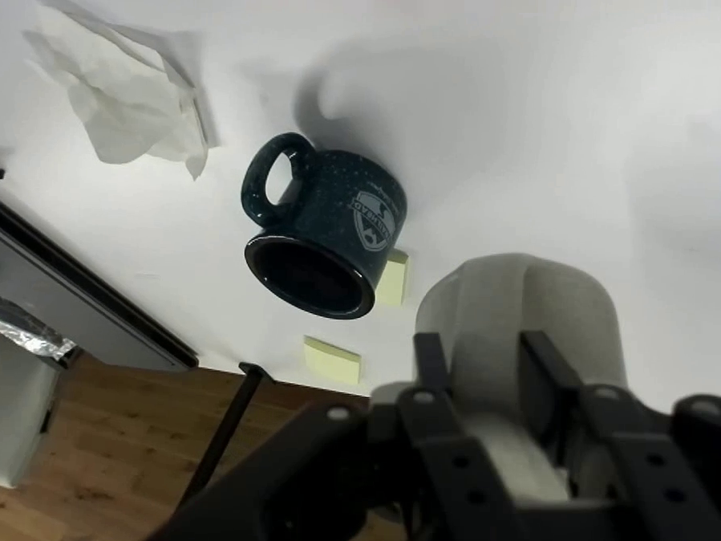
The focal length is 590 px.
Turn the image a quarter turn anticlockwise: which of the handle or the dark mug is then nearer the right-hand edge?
the dark mug

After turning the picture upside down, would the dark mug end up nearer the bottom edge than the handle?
no

